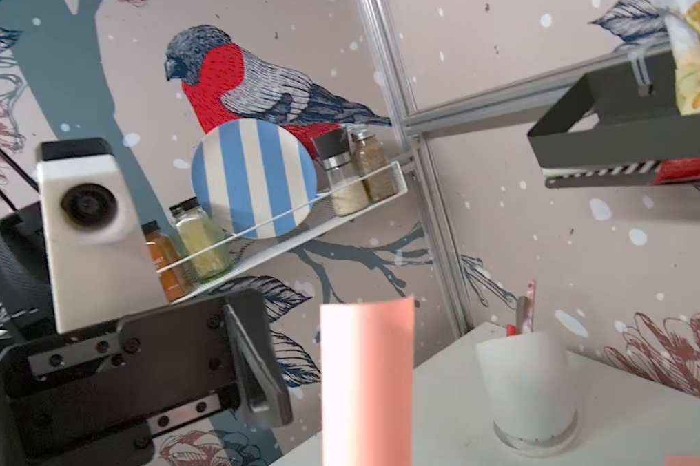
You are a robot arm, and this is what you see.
Considering only width, is the white cup too wide to pass between fingers opened to 6cm? True or false?
true
Should the white cup be moved right or left so that it lands in the horizontal middle of the photo?
left
